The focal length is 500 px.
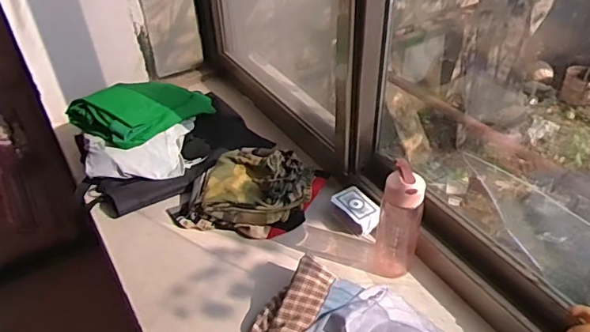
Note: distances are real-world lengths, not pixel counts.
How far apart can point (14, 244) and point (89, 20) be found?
2.670ft

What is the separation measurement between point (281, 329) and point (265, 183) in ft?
0.976

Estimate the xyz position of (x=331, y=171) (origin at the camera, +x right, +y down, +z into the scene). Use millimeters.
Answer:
(78, 13, 1055)

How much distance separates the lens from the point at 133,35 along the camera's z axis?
1.173m

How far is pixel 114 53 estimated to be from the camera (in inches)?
46.26

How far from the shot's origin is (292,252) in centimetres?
88.0

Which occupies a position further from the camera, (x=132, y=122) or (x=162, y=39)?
(x=162, y=39)

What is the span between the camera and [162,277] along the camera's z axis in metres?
0.830

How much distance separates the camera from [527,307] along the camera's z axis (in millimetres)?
721

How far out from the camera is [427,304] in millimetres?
795

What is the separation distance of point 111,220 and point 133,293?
7.49 inches

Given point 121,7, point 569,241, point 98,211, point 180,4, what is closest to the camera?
point 98,211

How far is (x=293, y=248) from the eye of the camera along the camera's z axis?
892mm

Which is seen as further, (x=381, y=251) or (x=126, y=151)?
(x=126, y=151)

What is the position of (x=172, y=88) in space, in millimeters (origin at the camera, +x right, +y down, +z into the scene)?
(-272, -174, 1105)

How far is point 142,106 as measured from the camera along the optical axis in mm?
1018

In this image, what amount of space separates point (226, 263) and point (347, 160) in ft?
0.990

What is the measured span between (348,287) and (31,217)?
1.121m

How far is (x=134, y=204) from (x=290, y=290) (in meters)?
0.382

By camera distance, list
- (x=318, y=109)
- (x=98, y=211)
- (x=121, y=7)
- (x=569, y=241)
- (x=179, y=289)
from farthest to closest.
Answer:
(x=569, y=241) → (x=318, y=109) → (x=121, y=7) → (x=98, y=211) → (x=179, y=289)

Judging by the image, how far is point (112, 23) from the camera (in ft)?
3.726

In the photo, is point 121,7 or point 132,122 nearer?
point 132,122

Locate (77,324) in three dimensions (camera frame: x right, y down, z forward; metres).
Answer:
(-0.735, 0.535, 1.672)
